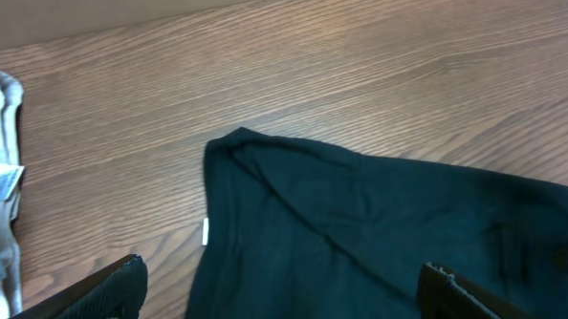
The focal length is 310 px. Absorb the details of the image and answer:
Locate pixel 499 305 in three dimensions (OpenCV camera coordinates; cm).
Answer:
(4.6, 3.1, 6.5)

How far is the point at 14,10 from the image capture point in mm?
299

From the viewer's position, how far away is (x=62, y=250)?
27.5cm

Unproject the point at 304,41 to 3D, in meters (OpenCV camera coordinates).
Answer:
(0.026, -0.148, 0.390)

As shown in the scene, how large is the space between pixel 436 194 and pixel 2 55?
49.3cm

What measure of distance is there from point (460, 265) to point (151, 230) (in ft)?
1.003

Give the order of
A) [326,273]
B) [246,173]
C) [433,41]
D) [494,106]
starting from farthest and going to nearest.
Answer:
[433,41] > [494,106] > [246,173] > [326,273]

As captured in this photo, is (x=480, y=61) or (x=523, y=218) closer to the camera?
(x=523, y=218)

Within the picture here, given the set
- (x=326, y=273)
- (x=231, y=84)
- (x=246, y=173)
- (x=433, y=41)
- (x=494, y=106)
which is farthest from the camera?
(x=433, y=41)

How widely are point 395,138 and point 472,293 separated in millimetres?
302

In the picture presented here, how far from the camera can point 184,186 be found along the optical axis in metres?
0.308

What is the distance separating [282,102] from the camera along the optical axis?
0.355 metres

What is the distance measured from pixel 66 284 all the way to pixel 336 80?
341mm

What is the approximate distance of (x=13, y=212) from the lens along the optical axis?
0.277m

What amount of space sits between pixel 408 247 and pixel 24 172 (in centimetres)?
38.4

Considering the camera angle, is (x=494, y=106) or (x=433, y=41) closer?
(x=494, y=106)

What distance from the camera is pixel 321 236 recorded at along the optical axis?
0.999 ft

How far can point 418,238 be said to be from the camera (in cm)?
31.5

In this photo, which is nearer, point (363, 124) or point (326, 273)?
point (326, 273)

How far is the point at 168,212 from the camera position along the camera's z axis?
29.7cm

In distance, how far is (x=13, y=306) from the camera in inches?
9.76

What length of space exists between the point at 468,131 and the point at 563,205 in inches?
5.04

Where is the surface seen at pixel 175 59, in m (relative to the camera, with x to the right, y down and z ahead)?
(-0.126, -0.116, 0.359)
